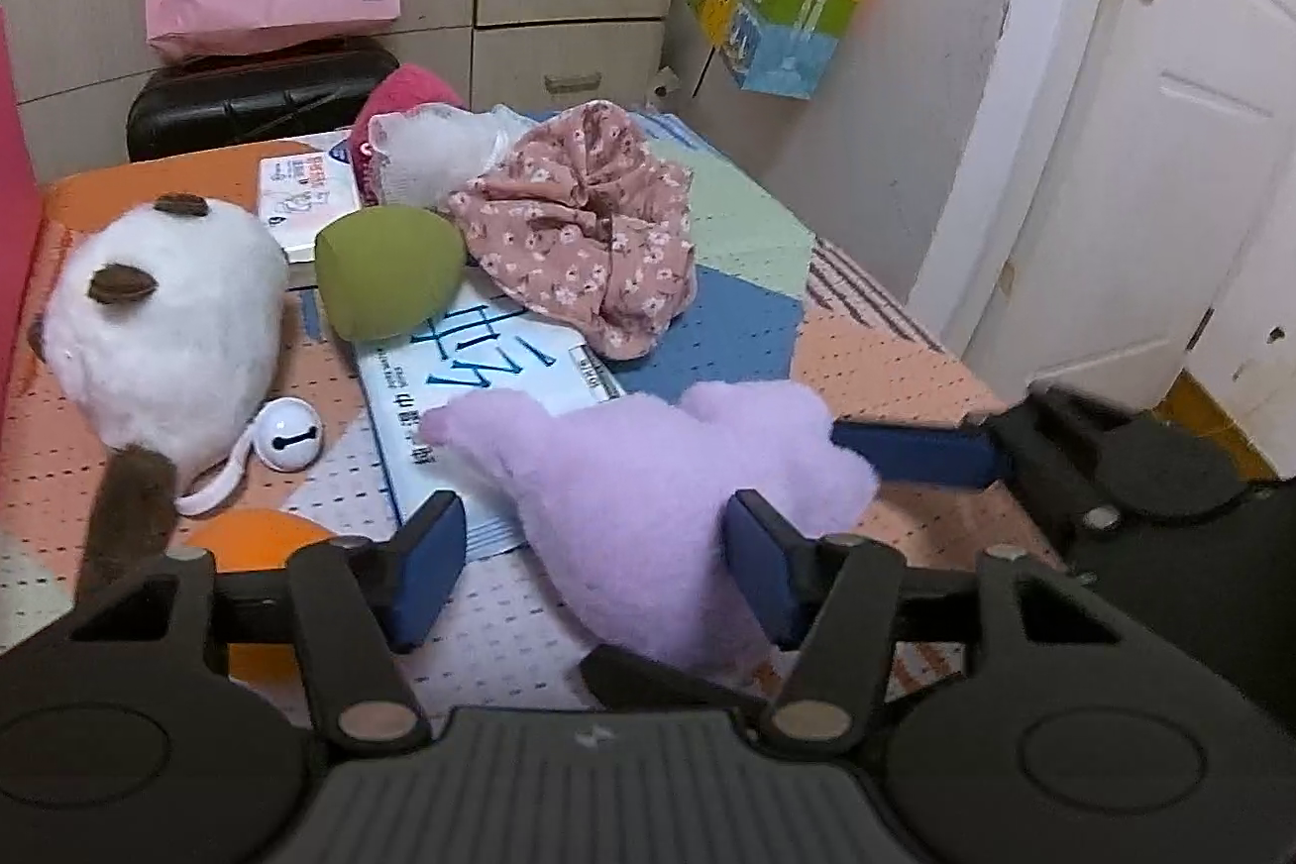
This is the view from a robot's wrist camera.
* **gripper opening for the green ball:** 0.047 m.
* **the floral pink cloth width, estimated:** 0.079 m.
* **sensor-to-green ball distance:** 0.209 m.
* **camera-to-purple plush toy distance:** 0.156 m.
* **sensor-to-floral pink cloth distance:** 0.243 m.
